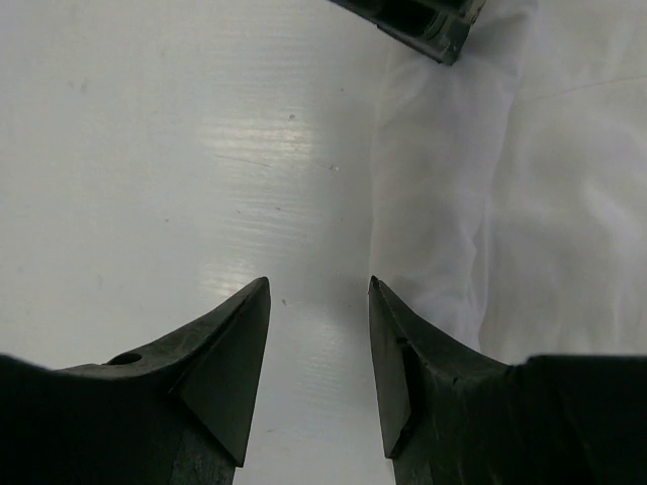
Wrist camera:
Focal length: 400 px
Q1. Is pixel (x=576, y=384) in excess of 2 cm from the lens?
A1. yes

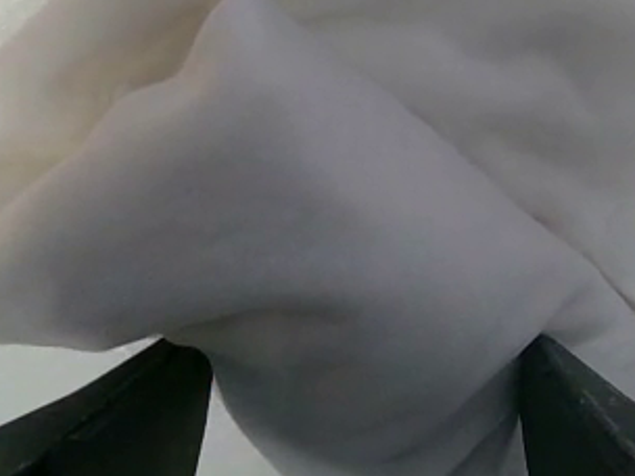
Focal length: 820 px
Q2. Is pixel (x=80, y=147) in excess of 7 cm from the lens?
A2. yes

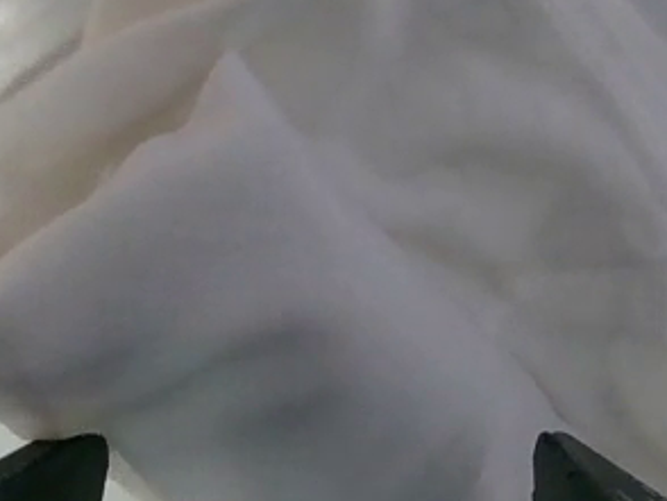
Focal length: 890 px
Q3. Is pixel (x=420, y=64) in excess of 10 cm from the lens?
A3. yes

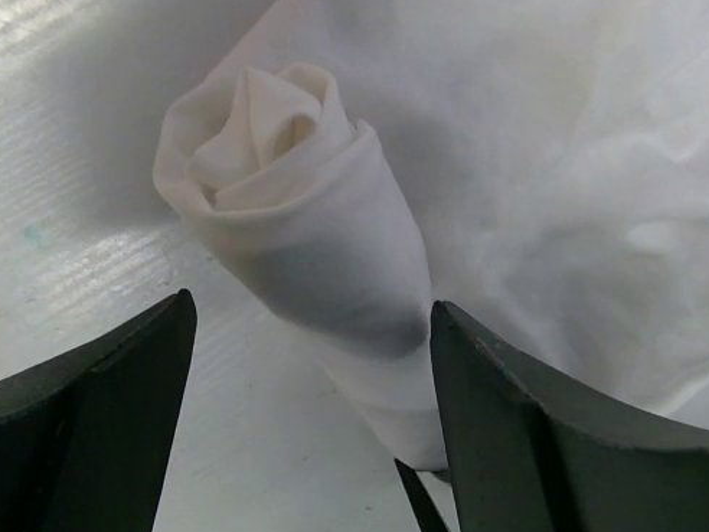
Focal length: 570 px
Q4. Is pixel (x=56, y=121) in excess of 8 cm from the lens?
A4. yes

